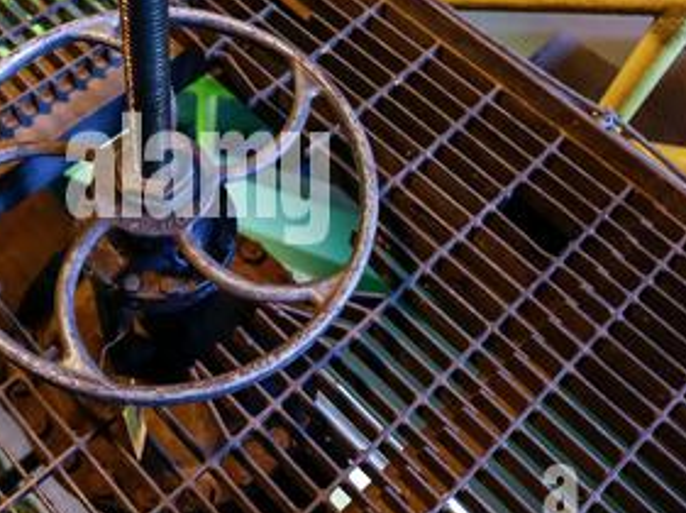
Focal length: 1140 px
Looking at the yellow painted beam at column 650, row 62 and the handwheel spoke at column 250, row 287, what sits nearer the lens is the handwheel spoke.
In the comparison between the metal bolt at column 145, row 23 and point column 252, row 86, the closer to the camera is the metal bolt at column 145, row 23.
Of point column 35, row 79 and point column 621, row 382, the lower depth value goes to point column 621, row 382.
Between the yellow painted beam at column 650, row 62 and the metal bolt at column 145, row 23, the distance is 3 feet.
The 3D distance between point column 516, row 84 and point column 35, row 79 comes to 2 feet.
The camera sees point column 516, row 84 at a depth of 5 feet.
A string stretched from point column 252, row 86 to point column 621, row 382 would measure 2 feet.
